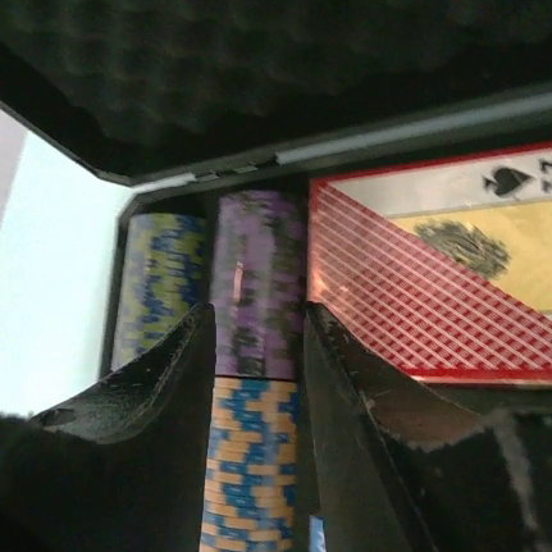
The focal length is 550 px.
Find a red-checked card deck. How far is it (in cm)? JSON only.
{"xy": [480, 276], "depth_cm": 15.2}
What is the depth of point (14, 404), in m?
0.374
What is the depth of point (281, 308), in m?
0.191
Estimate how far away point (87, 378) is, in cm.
33.5
